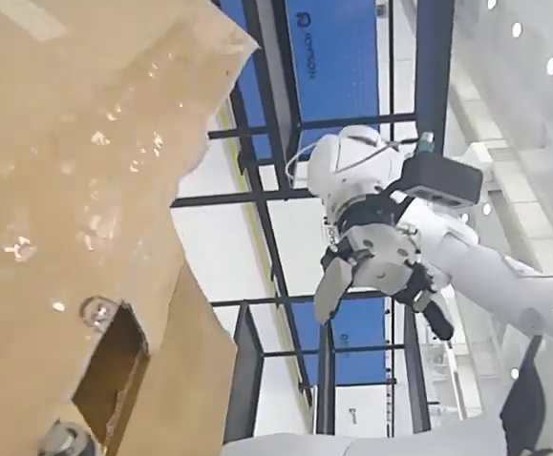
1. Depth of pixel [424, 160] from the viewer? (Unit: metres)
0.416 m
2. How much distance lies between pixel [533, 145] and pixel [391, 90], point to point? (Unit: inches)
133.1 in
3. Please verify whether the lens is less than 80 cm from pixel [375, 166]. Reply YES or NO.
YES
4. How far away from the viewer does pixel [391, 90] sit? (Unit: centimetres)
328.0 cm
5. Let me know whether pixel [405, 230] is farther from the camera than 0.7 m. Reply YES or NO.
NO
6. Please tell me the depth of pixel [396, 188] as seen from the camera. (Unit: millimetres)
436 mm
